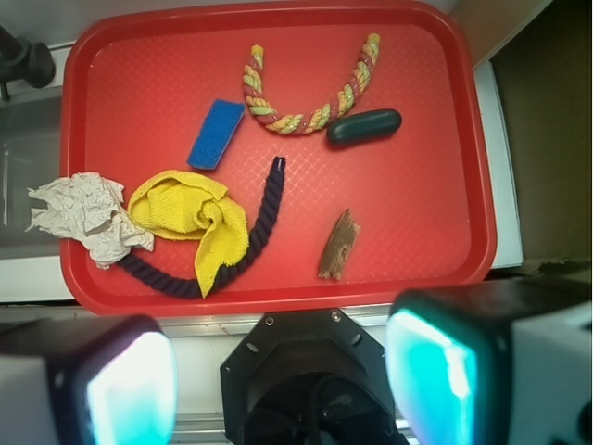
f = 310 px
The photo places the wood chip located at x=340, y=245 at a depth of 0.276 m.
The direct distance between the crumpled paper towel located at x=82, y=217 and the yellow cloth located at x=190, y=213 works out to 0.102 m.
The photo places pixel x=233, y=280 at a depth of 0.283 m.
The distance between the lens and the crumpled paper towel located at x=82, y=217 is 0.273 m.
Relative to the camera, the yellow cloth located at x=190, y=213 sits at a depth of 0.268 m.
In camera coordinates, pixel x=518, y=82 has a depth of 0.290 m.
